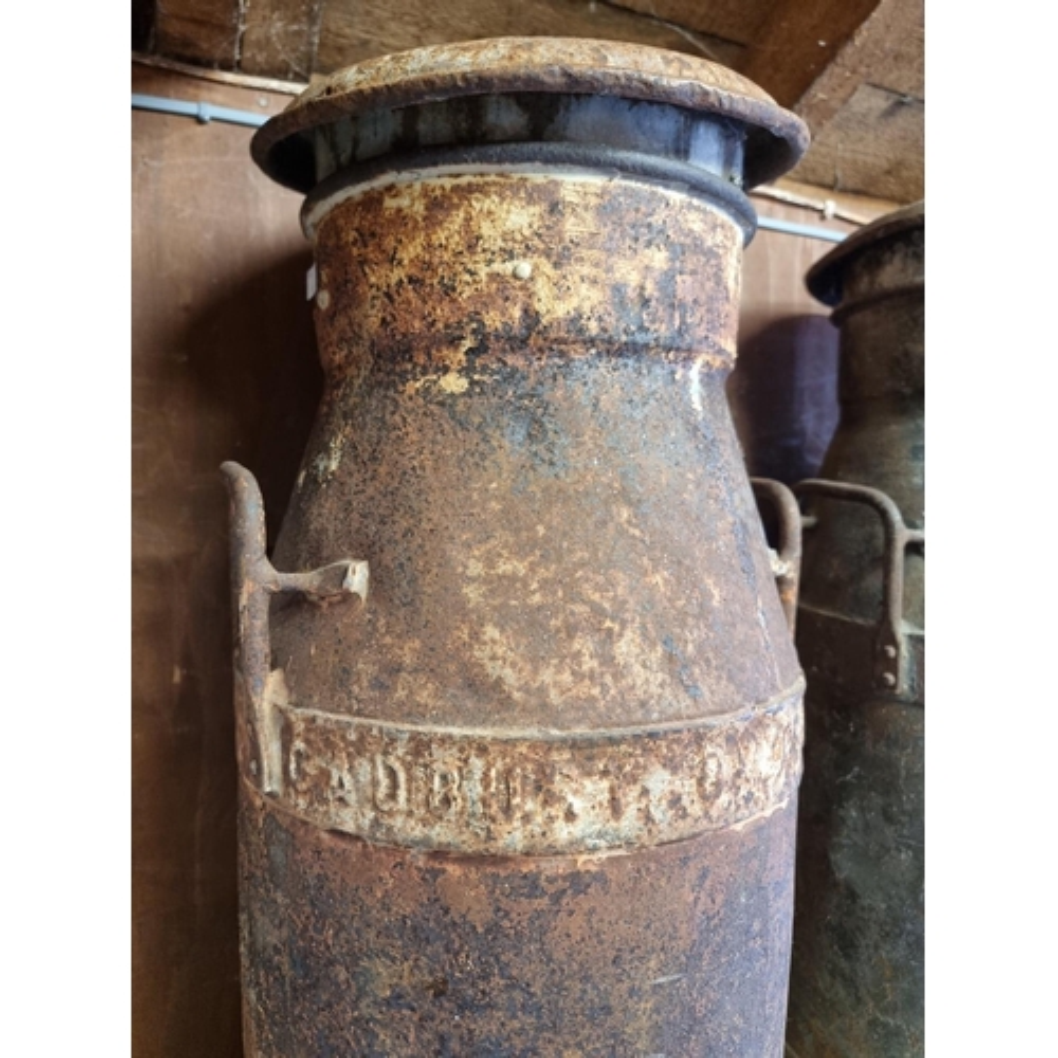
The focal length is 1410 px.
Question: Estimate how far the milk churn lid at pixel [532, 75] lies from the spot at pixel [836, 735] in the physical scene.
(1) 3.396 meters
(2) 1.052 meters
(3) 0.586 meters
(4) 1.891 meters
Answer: 3

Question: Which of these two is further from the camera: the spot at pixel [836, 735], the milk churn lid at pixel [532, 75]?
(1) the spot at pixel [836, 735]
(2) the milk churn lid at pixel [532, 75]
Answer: 1

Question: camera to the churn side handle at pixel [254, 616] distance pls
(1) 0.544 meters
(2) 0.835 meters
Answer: 2

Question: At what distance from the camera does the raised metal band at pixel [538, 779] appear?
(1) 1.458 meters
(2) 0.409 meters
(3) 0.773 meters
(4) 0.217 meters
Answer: 3

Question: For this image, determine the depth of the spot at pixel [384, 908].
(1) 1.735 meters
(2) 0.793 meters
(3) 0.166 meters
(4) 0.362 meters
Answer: 2

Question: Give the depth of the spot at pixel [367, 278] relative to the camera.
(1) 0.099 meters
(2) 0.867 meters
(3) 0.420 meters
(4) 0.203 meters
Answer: 2

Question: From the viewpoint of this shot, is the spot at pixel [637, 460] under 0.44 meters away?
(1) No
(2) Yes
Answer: 1

